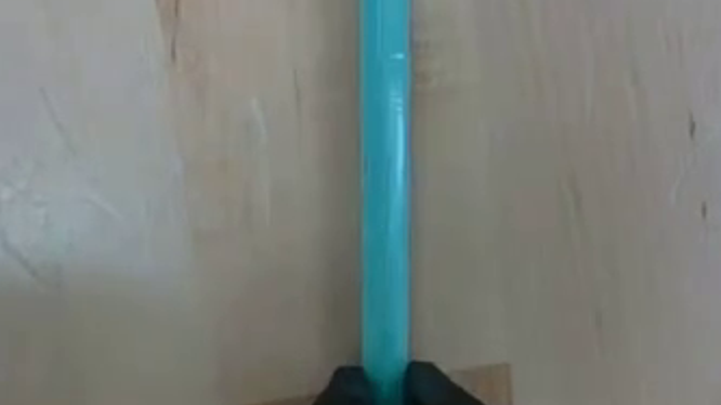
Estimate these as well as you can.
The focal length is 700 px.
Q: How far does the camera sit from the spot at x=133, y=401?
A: Depth: 3.7 inches.
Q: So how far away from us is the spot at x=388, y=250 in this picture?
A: Close to 3.8 inches.
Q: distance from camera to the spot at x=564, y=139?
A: That's 4.0 inches.
